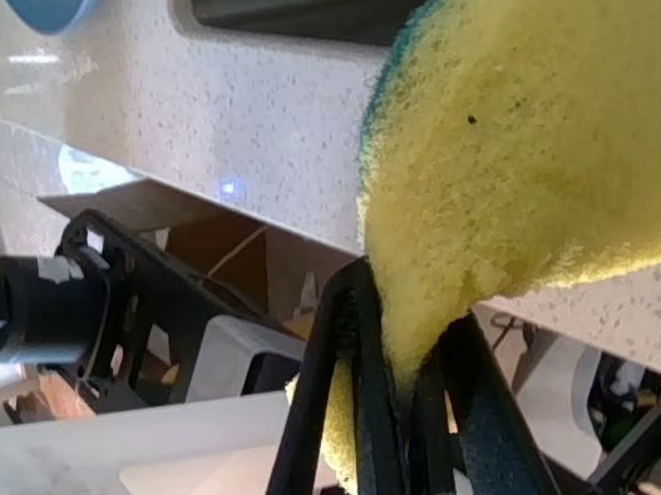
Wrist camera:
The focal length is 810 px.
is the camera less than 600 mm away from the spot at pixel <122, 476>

yep

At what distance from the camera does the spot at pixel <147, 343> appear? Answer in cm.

The camera is 65.6 cm from the spot at pixel <147, 343>.

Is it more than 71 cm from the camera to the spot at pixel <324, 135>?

nope

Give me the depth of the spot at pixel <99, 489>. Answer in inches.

Roughly 13.2 in from the viewpoint.

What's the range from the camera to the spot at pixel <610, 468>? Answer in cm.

About 97.1 cm from the camera.

